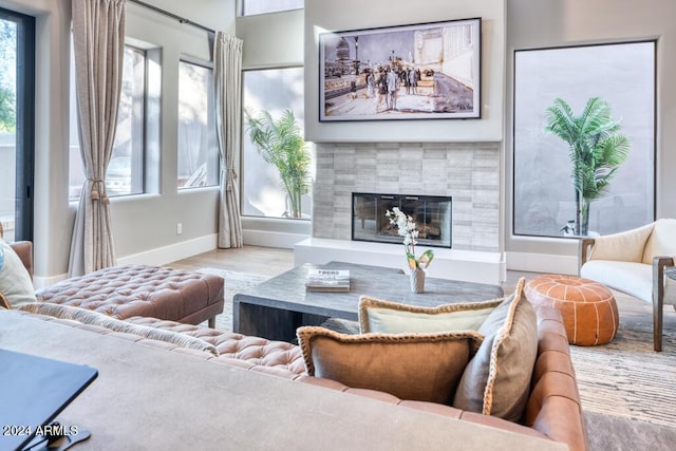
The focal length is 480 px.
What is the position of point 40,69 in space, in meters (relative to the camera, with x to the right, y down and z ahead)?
(-2.57, -1.35, 4.19)

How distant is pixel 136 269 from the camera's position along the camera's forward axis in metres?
3.27

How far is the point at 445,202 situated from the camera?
524 cm

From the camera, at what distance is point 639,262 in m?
3.98

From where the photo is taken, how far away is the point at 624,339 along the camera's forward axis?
3.41 metres

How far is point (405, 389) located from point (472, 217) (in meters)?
4.14

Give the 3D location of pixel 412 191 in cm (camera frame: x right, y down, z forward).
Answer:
(82, -37, 533)

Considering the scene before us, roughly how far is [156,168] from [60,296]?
3128 mm

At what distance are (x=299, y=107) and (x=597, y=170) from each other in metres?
3.72

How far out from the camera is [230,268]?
540 cm

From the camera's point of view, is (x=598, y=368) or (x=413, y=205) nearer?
(x=598, y=368)

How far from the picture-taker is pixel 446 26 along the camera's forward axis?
192 inches

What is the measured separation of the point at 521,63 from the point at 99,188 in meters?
4.65

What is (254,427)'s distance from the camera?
2.86ft

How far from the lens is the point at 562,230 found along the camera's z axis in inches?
215

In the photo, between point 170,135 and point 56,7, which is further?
point 170,135

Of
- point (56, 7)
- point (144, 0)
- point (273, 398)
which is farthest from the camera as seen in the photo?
point (144, 0)

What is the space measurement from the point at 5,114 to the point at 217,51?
2.79m

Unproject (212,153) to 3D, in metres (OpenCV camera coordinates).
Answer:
(-1.70, -0.98, 6.58)

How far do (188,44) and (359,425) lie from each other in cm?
587

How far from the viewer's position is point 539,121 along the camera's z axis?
217 inches

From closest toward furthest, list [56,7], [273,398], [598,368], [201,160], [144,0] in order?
1. [273,398]
2. [598,368]
3. [56,7]
4. [144,0]
5. [201,160]

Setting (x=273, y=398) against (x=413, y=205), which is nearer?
(x=273, y=398)
